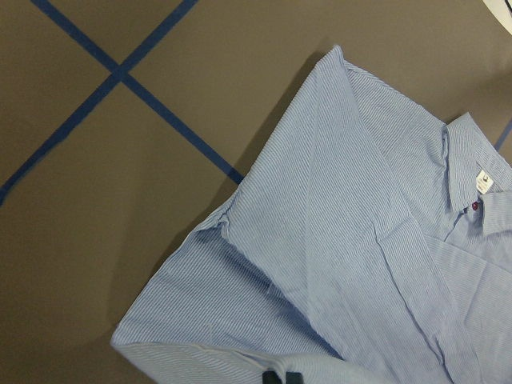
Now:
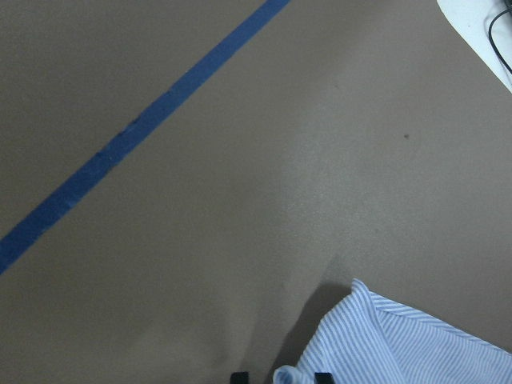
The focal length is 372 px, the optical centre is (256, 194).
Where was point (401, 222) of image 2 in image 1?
[363, 26]
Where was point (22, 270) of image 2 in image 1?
[185, 21]
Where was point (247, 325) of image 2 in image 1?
[280, 63]
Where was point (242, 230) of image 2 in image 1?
[278, 18]
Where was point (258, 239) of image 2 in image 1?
[286, 23]
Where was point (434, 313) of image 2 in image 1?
[377, 77]
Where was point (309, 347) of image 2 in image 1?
[309, 76]
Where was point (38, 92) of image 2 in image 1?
out of view
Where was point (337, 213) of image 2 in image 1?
[327, 16]
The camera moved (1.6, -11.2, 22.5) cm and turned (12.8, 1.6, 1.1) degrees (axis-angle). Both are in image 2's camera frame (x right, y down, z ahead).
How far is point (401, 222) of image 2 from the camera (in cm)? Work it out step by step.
Same point in image 1: (363, 26)
Lens distortion: small
Without the rotation = (363, 26) rotated by (-12.8, -1.6, -1.1) degrees = (343, 117)
Parallax in y = 117 - 222 = -105 px
Pixels from centre = 117 - 194 = -77 px
Depth = (focal length * move down - pixels from centre * move ahead) / parallax = (372 * (-11.2) - (-77) * 22.5) / (-105) = (-4166.4 - (-1732.5)) / (-105) = -2433.9 / (-105) = 23.2 cm
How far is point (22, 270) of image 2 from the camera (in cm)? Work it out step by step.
Same point in image 1: (185, 21)
Lens distortion: small
Without the rotation = (185, 21) rotated by (-12.8, -1.6, -1.1) degrees = (177, 115)
Parallax in x = 177 - 22 = 155 px
Pixels from centre = 177 - 256 = -79 px
Depth = (focal length * move right - pixels from centre * move ahead) / parallax = (372 * 1.6 - (-79) * 22.5) / 155 = (595.2 - (-1777.5)) / 155 = 2372.7 / 155 = 15.3 cm
